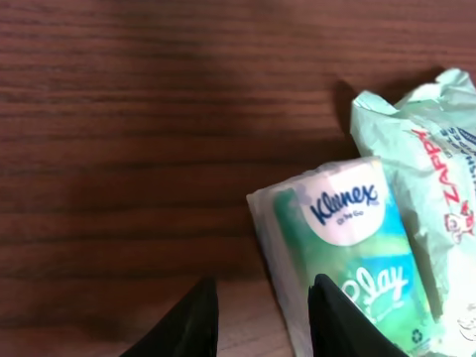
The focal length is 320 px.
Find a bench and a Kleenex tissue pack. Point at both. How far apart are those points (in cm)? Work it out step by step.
Bench: pixel (90, 149), depth ≈ 11.8 cm
Kleenex tissue pack: pixel (348, 247), depth ≈ 10.7 cm
Offset across the image ≈ 9.8 cm
Depth offset = 11.8 − 10.7 = 1.1 cm
Distance = √(offset across the image² + depth offset²) = √(9.8² + 1.1²) = 9.9 cm
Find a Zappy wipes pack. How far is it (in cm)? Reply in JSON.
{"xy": [457, 218], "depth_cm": 11.8}
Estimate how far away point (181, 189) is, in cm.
12.6
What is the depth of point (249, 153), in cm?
13.6
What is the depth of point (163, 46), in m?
0.131
